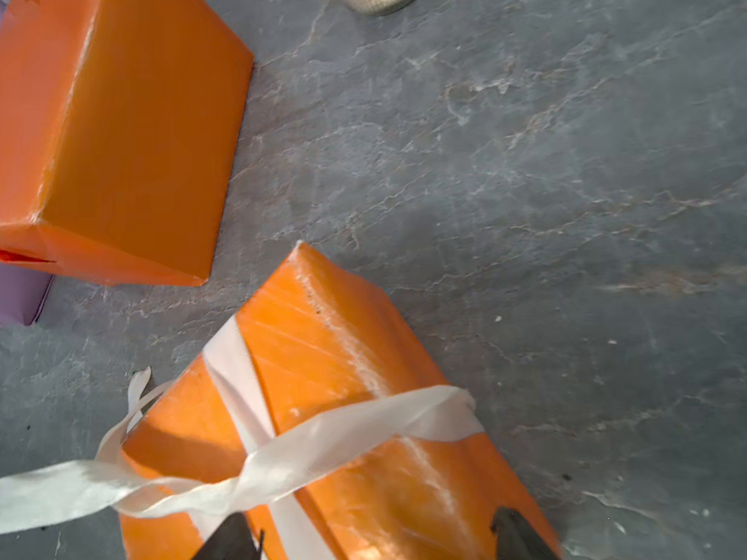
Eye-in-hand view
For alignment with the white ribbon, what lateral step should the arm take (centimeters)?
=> 11.4 cm to the left
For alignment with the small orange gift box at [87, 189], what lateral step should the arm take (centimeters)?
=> 15.5 cm to the left
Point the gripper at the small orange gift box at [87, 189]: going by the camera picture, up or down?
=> up
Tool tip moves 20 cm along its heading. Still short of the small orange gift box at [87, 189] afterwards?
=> no
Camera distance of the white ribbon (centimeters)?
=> 14.2 cm
